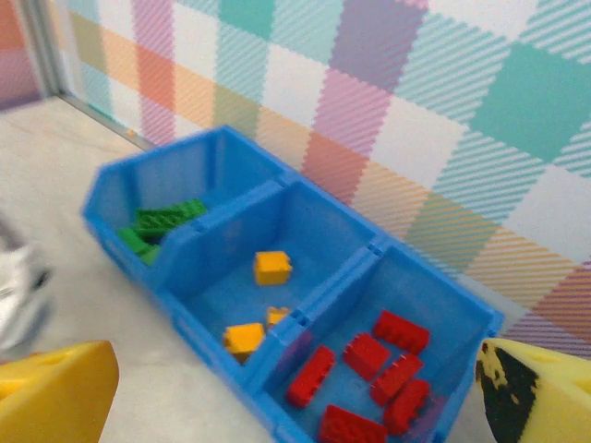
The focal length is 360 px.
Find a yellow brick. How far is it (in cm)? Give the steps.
Position in the image: (273, 268)
Edge pixels: (254, 268), (292, 268)
Apparent span = 292 - 254 = 38 px
Physical span ≈ 5.1 cm
Distance from the camera = focal length · physical span / apparent span = 360 · 5.1 / 38 = 48.3 cm
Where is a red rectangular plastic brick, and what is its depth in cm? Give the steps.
Position in the image: (317, 368)
Edge pixels: (292, 403), (330, 349)
Apparent span = √((330 - 292)² + (403 - 349)²) = 66 px
Physical span ≈ 6.9 cm
Distance from the camera = focal length · physical span / apparent span = 360 · 6.9 / 66 = 37.6 cm
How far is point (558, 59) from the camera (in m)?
0.32
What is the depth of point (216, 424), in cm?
36.4
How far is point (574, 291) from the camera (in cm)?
40.9
